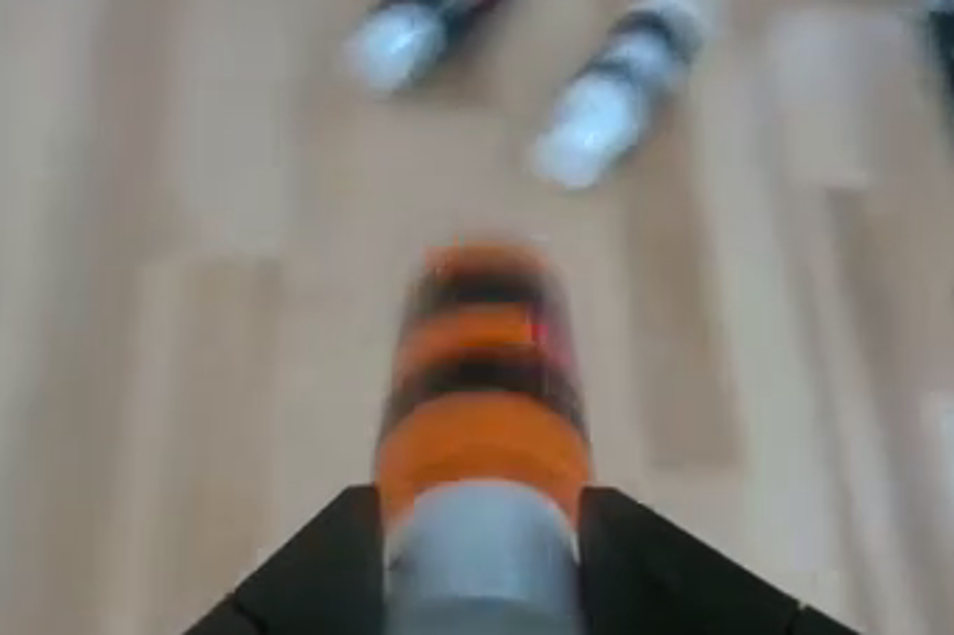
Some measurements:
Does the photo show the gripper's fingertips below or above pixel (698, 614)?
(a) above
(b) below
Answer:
a
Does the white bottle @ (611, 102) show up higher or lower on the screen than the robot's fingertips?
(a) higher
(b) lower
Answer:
a
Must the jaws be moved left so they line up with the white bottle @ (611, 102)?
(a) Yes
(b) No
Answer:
b
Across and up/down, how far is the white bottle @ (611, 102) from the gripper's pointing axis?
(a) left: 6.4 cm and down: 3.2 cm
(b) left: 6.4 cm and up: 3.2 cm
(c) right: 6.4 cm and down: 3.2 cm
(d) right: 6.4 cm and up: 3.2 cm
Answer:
d
